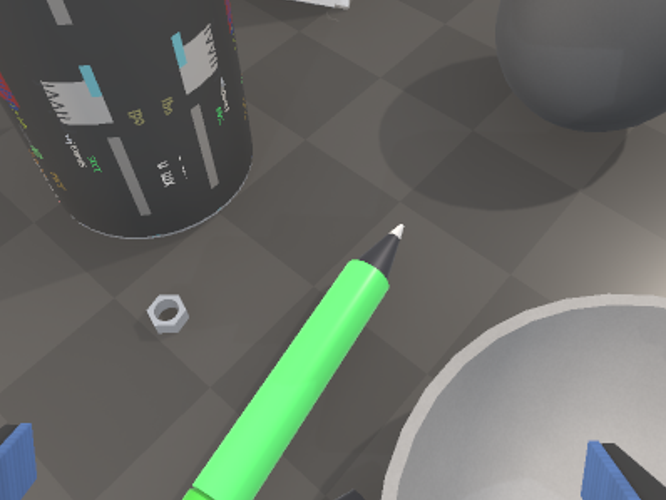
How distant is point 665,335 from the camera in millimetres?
154

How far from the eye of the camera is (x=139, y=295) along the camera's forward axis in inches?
7.28

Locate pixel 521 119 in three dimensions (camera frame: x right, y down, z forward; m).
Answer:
(0.067, -0.046, 0.223)

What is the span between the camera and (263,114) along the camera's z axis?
225 mm

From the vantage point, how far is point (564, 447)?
0.156 metres

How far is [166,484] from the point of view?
0.512 ft

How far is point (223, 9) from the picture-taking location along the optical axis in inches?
6.12

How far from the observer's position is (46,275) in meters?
0.189

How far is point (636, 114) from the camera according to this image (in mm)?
187

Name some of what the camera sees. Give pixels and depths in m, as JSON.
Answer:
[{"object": "nut", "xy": [163, 305], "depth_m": 0.180}, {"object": "marker", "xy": [281, 403], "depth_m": 0.153}, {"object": "can", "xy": [86, 9], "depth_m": 0.125}]
